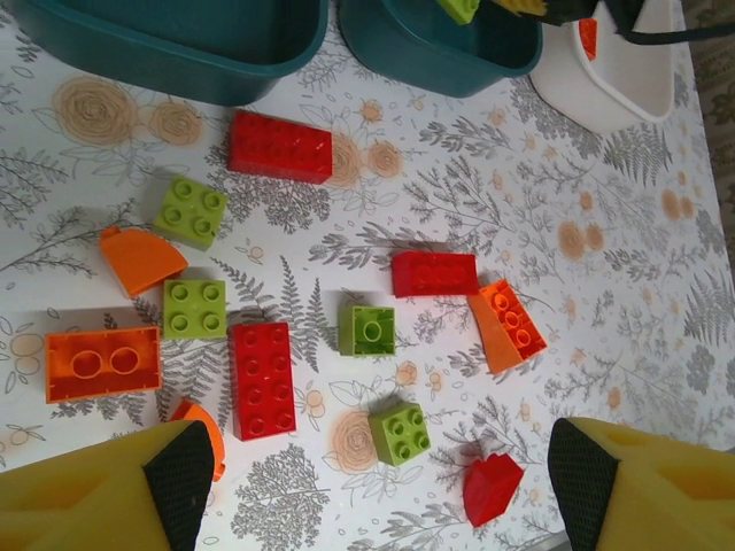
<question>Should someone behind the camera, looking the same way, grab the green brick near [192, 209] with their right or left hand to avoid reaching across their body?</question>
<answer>Left</answer>
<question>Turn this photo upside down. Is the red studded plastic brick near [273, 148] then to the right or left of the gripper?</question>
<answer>Right</answer>
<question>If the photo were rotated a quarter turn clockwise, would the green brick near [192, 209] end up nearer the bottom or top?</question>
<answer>Top</answer>
